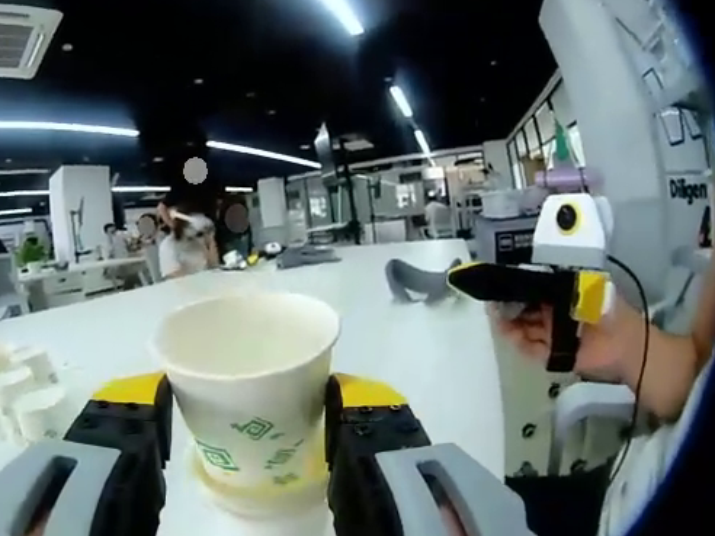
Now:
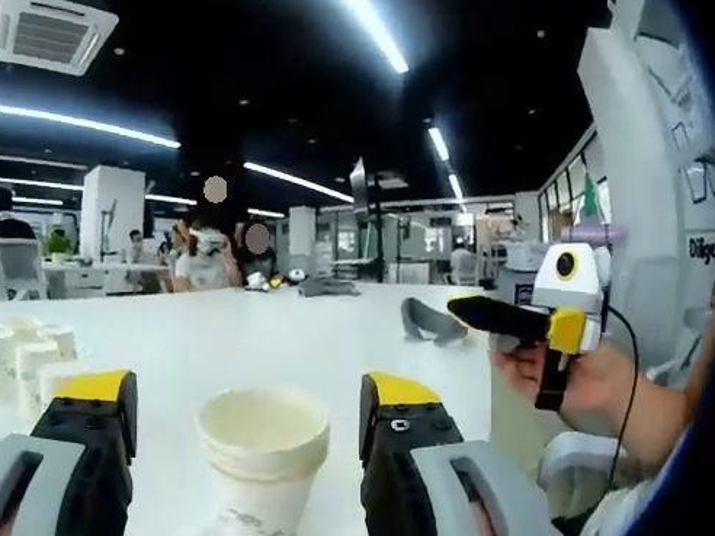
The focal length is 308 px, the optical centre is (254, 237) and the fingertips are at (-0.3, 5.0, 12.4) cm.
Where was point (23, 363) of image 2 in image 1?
[0, 397]
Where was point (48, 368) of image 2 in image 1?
[24, 399]
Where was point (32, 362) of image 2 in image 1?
[8, 395]
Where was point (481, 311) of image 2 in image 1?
[484, 279]
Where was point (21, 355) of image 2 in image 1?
out of view
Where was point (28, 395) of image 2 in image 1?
[11, 430]
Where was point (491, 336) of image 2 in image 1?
[496, 304]
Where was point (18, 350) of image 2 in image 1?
out of view
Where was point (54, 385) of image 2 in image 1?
[33, 419]
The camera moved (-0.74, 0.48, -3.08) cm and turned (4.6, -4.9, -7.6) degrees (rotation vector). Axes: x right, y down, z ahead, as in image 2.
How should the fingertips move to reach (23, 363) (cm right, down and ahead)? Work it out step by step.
Same point in image 1: (0, 397)
Lens distortion: too large to triangulate
Estimated depth: about 22.1 cm
Right of the camera: about -22.7 cm
Down from the camera: about 12.5 cm
From the fingertips = (right, down, depth) - fingertips = (-22.7, 12.5, 22.1) - (-0.3, 5.0, 12.4) = (-22.4, 7.5, 9.7) cm
Between the fingers? no
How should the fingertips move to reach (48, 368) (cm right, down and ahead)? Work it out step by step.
Same point in image 1: (24, 399)
Lens distortion: too large to triangulate
Estimated depth: about 20.8 cm
Right of the camera: about -18.1 cm
Down from the camera: about 11.5 cm
From the fingertips = (right, down, depth) - fingertips = (-18.1, 11.5, 20.8) - (-0.3, 5.0, 12.4) = (-17.8, 6.5, 8.4) cm
Between the fingers? no
